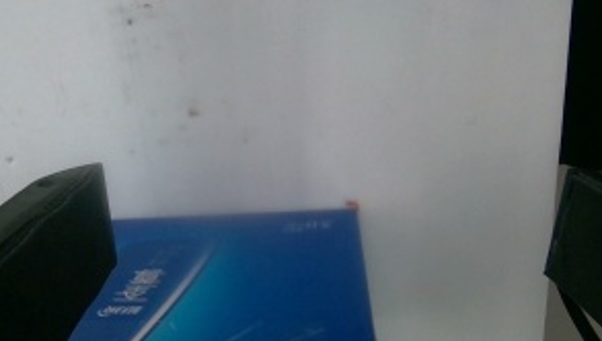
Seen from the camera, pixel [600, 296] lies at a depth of 8.2 centimetres.
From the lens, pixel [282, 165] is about 33.0 centimetres away.
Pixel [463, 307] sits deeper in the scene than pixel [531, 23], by 6.4 centimetres.
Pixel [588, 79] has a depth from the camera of 40.8 centimetres.
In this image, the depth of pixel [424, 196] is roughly 33.0 centimetres.
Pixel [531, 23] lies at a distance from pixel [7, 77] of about 37.0 centimetres.
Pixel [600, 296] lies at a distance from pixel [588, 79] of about 40.0 centimetres.
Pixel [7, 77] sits 32.1 centimetres from the camera.
